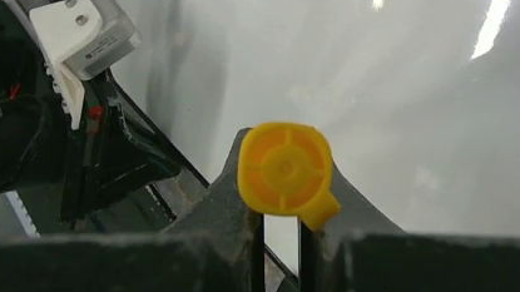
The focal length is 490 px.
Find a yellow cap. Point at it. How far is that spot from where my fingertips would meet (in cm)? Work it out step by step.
Where the fingertips would meet: at (283, 143), depth ≈ 14.9 cm
Yellow cap: at (286, 157), depth ≈ 7.7 cm
Forward = object depth − fingertip depth = 7.7 − 14.9 = -7.2 cm
Right of the fingertips ≈ 0.2 cm
Down from the fingertips ≈ -0.7 cm
Straight-line distance = √(forward² + right² + down²) = √((-7.2)² + 0.2² + (-0.7)²) = 7.2 cm
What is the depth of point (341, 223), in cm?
9.0
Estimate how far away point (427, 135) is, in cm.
22.9
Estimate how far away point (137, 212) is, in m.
0.414
